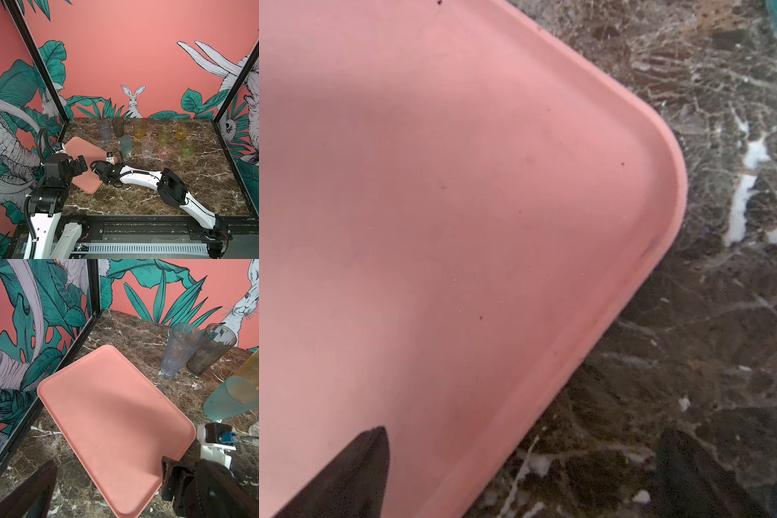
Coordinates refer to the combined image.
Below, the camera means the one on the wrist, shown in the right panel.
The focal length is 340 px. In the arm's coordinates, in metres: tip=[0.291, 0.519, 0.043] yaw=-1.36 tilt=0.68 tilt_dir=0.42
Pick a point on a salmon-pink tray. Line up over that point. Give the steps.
Salmon-pink tray: at (303, 175)
Where the gripper would land: (527, 424)
Error right in the picture ≈ -0.092 m
Error up in the picture ≈ 0.089 m
Picture right, in the arm's axes = (cos(yaw), sin(yaw)) = (cos(-1.36), sin(-1.36)) = (0.209, -0.978)
Picture up, in the arm's axes = (-sin(yaw), cos(yaw)) = (0.978, 0.209)
Move = error right × picture right + error up × picture up = -0.092 × (0.209, -0.978) + 0.089 × (0.978, 0.209) = (0.068, 0.109) m
Target = tip + move = (0.291, 0.519) + (0.068, 0.109) = (0.359, 0.628) m
Length of the move = √(0.068² + 0.109²) = 0.128 m
Lined up before the move (within 0.02 m)? 0.128 ≥ 0.02, so no
